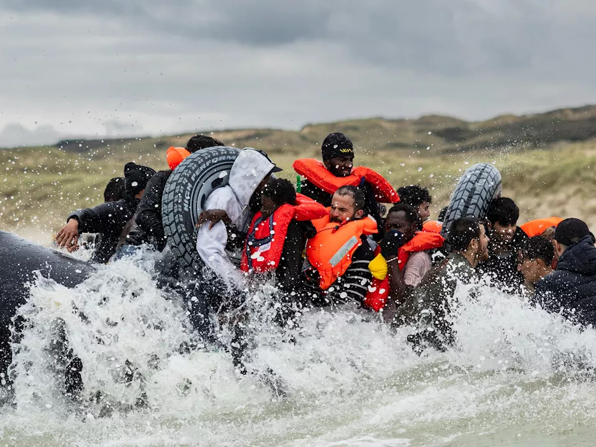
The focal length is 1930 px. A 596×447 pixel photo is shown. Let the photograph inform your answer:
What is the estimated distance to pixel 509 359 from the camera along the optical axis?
15222 mm

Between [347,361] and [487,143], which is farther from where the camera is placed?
[487,143]

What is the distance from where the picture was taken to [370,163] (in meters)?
56.5

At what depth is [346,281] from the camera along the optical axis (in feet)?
47.7

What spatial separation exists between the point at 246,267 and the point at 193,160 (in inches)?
46.4

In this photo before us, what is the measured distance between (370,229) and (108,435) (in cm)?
252

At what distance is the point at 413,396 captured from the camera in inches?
567

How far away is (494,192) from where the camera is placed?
16981 millimetres

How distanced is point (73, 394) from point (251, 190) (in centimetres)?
203

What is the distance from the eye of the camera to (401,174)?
7776cm

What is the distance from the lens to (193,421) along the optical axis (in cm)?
1379

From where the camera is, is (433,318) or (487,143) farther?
(487,143)

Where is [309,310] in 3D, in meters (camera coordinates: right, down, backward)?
(0.09, 0.66, -14.51)

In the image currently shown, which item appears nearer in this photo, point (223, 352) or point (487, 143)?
point (223, 352)

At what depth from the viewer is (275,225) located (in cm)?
1369

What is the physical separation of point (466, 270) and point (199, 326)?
2189mm

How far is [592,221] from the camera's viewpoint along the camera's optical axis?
63717 millimetres

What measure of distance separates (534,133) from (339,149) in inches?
1898

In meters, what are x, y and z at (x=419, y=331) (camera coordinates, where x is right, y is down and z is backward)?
(0.97, 0.86, -15.34)

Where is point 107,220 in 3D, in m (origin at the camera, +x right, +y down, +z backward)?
(-1.75, -0.03, -17.60)

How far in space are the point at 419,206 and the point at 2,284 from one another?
4.52m
